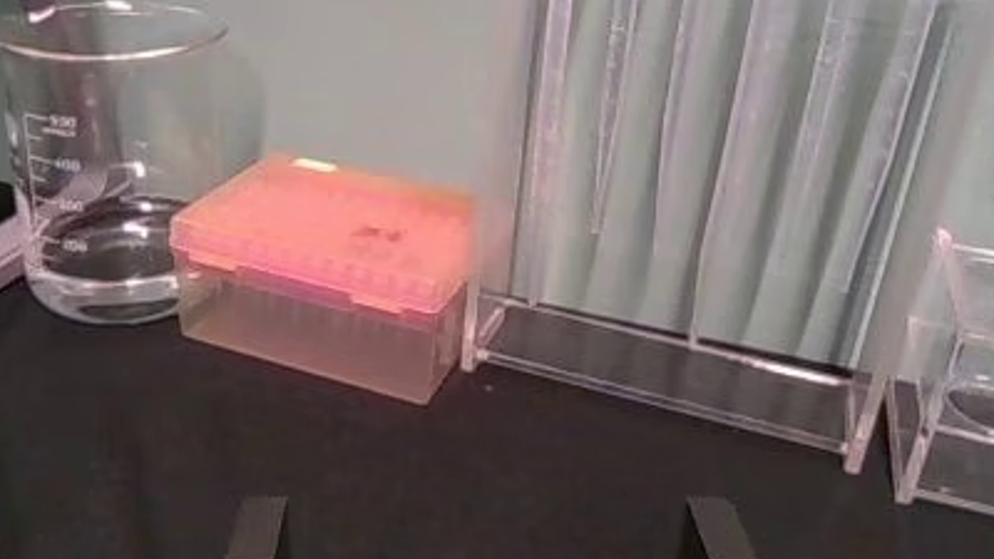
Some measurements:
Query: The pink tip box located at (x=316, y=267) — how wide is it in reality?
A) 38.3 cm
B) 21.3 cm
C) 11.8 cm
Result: C
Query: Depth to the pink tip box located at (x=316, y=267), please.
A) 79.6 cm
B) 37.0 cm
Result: B
